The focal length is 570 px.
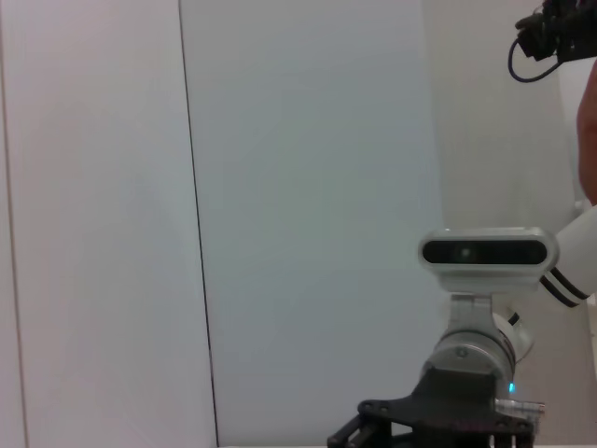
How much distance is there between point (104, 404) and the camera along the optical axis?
627 millimetres

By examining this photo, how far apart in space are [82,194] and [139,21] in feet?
0.853

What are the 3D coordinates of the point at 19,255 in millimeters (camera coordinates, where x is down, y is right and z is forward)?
(27, -251, 528)

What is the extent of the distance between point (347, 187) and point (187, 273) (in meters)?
0.259

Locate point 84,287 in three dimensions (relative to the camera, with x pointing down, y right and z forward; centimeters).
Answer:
(6.5, -22.1, 60.8)

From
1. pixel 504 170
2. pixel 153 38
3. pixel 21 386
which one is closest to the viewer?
pixel 21 386

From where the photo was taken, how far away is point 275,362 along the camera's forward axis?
2.737ft

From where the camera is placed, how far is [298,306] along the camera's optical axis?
82.6 cm

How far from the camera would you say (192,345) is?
807mm

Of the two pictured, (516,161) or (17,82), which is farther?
(516,161)

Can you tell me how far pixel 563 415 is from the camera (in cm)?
120.9

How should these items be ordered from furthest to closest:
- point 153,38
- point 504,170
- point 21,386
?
point 504,170 > point 153,38 > point 21,386

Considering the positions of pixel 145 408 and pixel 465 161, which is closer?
pixel 145 408

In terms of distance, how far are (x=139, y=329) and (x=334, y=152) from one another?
0.358 m

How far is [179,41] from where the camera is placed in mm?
827

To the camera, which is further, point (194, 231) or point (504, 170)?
point (504, 170)

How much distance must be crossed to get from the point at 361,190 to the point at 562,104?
787mm

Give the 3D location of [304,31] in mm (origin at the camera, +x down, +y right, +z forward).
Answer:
(-279, 18, 816)

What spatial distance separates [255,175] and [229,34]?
20.8 cm

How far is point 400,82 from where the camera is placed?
2.620 feet

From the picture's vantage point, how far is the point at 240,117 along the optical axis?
32.77 inches

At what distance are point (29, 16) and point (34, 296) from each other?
270mm

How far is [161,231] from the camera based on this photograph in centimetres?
75.1
